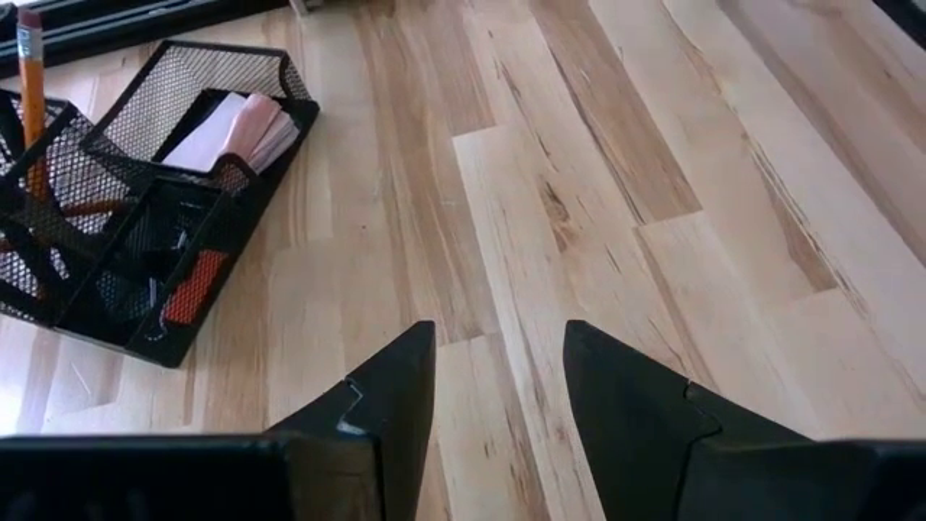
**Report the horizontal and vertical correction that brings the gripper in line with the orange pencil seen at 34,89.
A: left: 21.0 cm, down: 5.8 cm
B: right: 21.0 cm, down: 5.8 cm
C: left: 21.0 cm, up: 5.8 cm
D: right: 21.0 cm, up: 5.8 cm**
C

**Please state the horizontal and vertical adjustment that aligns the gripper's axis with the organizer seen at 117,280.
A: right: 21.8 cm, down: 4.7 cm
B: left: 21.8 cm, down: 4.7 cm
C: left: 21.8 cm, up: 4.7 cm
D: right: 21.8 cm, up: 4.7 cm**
B

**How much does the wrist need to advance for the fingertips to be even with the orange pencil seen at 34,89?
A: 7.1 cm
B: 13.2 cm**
B

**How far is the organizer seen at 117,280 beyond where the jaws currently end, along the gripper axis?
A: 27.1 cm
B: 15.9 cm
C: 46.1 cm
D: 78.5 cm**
B

